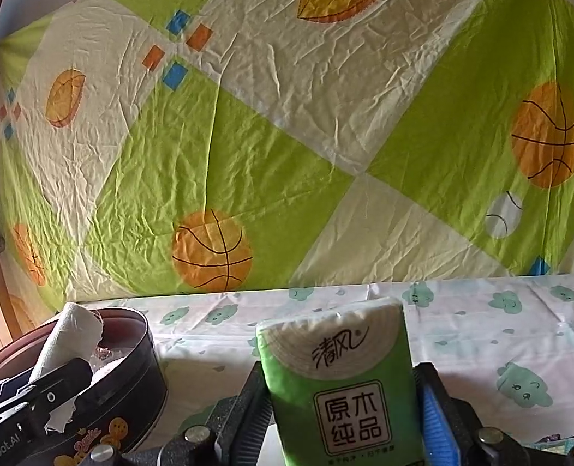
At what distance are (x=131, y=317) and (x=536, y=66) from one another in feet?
2.104

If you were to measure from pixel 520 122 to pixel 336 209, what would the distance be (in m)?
0.300

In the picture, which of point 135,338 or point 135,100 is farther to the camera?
point 135,100

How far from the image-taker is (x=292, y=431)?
0.089 metres

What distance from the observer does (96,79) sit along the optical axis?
1.689 feet

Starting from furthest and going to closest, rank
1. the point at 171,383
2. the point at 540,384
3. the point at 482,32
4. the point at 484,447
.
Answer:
the point at 482,32, the point at 171,383, the point at 540,384, the point at 484,447

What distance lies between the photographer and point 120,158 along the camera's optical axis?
532 mm

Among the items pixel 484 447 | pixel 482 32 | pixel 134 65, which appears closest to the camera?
pixel 484 447

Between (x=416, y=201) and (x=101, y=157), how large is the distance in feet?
1.781

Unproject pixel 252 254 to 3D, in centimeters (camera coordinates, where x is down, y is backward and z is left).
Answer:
(3.2, -52.3, 5.4)

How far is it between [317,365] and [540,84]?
0.502 meters

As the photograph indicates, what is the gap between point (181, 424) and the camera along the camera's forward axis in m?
0.247

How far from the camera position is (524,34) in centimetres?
33.3

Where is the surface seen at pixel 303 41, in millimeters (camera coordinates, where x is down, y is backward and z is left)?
(-272, -418, -12)

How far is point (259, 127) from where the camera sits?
460mm

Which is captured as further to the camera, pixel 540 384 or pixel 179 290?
pixel 179 290

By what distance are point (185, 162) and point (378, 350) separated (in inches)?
18.57

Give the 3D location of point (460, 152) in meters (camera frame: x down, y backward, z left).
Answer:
(-0.120, -0.414, -0.235)

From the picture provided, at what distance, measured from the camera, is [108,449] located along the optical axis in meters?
0.063

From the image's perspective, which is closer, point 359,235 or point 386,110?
point 386,110

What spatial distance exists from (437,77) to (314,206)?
0.253 metres

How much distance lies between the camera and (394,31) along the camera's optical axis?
386mm

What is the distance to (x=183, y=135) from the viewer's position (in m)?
0.492
